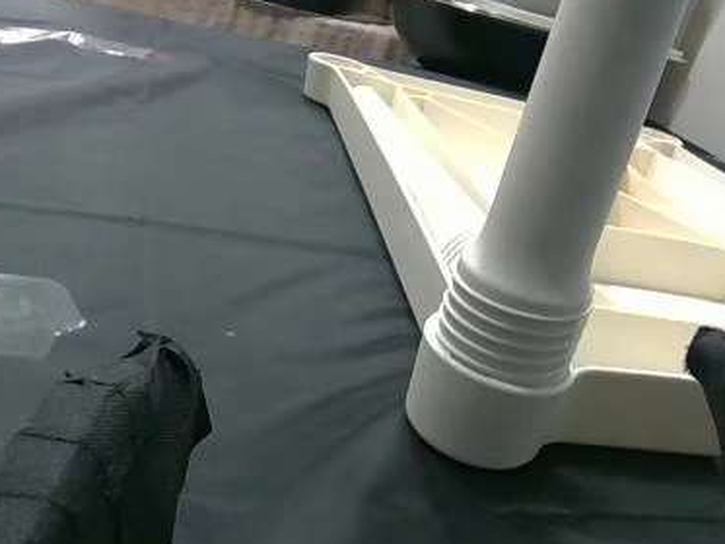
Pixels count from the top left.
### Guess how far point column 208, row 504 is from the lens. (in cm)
Seen from the camera, point column 208, row 504 lies at a depth of 23.4 centimetres.

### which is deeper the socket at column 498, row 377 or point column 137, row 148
Of the pair the socket at column 498, row 377 and point column 137, row 148, the one farther out is point column 137, row 148.

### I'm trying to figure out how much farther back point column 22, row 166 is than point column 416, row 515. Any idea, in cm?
Point column 22, row 166 is more remote from the camera than point column 416, row 515 by 18.7 centimetres.

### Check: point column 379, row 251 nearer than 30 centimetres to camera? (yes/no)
no

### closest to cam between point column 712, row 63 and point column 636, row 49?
Between point column 712, row 63 and point column 636, row 49, the one closer to the camera is point column 636, row 49.

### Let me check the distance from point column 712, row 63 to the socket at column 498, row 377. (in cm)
The real-world distance between point column 712, row 63 and the socket at column 498, row 377 is approximately 90.3 centimetres.

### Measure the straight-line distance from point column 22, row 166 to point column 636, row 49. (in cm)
Measured in 3D, the distance from point column 22, row 166 to point column 636, row 49 is 33.3 centimetres.

